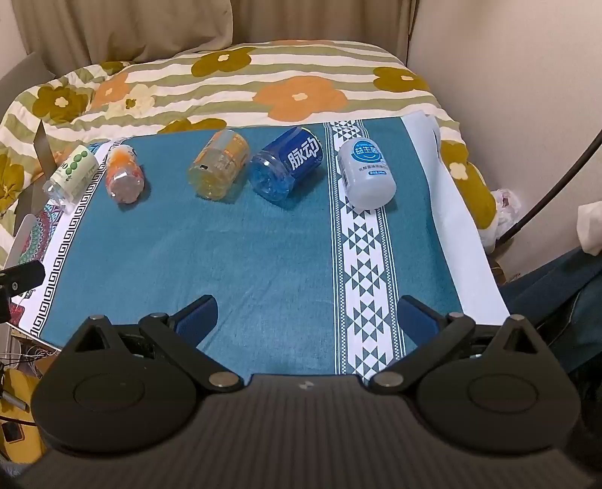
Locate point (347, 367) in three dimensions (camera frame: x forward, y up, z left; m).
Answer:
(0.246, -0.131, -0.041)

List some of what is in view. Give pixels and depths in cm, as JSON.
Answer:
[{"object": "small counter", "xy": [263, 245], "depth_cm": 32.3}]

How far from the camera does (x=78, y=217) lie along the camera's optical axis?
0.349 meters

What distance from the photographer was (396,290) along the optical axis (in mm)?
289

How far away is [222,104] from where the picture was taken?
0.810 m

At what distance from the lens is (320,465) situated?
0.110 feet

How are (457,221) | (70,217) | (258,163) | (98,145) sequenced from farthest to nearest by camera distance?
(98,145)
(70,217)
(258,163)
(457,221)

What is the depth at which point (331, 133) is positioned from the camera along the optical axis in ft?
1.422

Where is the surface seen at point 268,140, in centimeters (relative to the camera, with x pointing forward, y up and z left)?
(42.8, 14.4, 5.8)

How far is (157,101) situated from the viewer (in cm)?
87.6

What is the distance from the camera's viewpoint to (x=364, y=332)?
0.266 m

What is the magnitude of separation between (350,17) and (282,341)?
4.970 feet

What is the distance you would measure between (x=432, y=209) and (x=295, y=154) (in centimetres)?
17.8

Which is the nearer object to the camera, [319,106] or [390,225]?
[390,225]

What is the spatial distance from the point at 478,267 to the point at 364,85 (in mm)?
826

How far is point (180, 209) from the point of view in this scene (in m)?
0.353

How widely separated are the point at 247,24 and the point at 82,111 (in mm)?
924

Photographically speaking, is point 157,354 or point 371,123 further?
point 371,123
